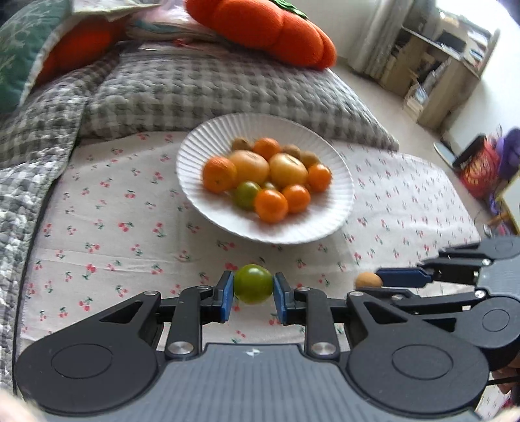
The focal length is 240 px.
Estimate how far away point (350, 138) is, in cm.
40.4
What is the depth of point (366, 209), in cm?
32.8
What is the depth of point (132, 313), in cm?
8.2
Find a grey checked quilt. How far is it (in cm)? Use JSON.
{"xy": [116, 97], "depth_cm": 28.6}
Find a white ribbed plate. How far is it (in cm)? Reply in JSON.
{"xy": [329, 208], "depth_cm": 26.7}
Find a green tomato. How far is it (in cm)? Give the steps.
Position in the image: (253, 280)
Edges: (253, 264), (253, 304)
Size in the image = 304 - 264 = 40 px
Actual size ≈ 2.6 cm
Depth = focal length × actual size / size in the image = 240 × 2.6 / 40 = 15.6 cm
